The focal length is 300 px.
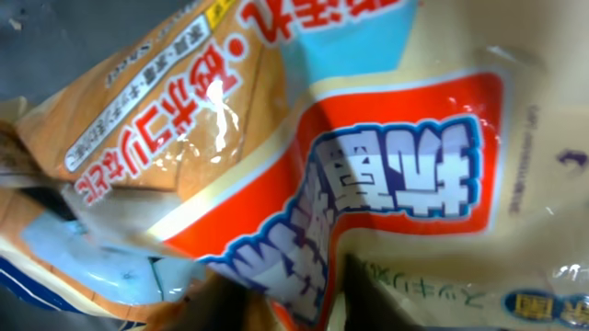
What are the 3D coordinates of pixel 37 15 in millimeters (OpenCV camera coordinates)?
(-81, -48, 93)

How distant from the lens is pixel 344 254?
0.093m

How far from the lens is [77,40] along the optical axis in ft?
0.313

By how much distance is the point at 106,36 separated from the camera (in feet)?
0.308

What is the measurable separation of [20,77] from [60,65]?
16mm

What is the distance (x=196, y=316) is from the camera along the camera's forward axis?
0.060 meters

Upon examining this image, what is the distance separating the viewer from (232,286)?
0.243 feet

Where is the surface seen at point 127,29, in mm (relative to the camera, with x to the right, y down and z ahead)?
(-52, -43, 92)

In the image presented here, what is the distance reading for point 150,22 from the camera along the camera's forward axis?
3.57 inches

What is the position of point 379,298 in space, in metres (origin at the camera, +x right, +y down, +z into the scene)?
(0.019, 0.030, 0.067)

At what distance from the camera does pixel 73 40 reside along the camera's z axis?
0.313 ft

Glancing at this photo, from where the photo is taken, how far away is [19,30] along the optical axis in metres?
0.095

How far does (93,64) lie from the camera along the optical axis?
0.321 ft
